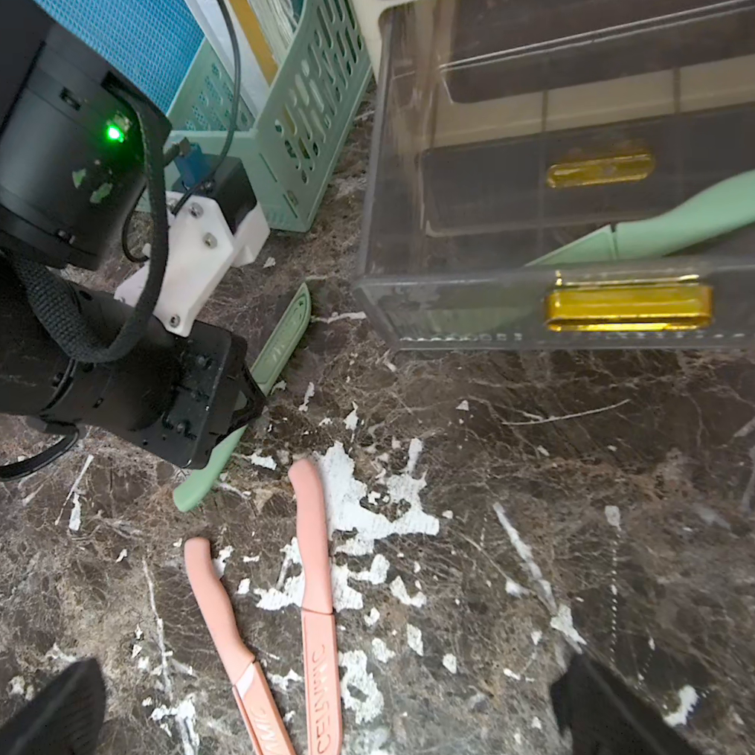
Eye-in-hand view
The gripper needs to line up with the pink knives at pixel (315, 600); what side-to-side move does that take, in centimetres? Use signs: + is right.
-1

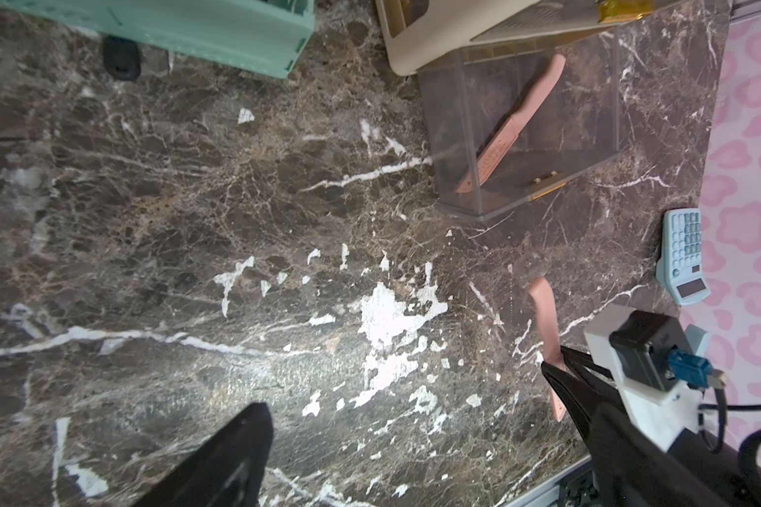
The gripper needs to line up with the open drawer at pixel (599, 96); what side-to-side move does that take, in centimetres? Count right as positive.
21

